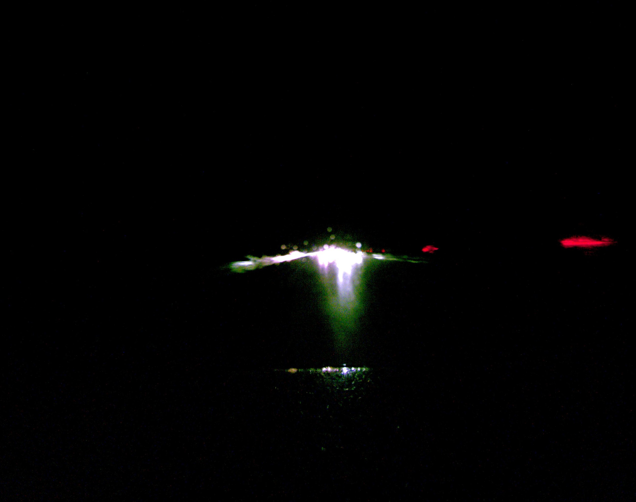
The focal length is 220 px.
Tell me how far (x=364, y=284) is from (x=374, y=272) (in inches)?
209

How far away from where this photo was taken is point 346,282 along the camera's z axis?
11.6 metres

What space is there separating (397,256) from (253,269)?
23.2 metres

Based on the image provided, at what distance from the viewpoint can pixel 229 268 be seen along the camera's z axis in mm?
12646

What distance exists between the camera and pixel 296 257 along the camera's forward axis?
148ft

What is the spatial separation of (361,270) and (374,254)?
31.8 meters

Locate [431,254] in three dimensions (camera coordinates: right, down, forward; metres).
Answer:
(11.41, 0.10, 22.61)

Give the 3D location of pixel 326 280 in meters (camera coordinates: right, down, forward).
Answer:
(0.41, 1.54, 12.57)

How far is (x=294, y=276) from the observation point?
14997 millimetres

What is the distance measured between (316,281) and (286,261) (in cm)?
2092

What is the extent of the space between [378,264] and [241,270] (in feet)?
46.0

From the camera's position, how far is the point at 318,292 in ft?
30.4

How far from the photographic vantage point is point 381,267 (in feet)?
64.7

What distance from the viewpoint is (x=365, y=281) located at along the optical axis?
37.5 feet

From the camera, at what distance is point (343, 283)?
11095mm

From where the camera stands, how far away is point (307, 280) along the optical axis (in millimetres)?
12710

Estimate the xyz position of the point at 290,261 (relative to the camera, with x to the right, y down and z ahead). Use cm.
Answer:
(-444, 125, 3498)
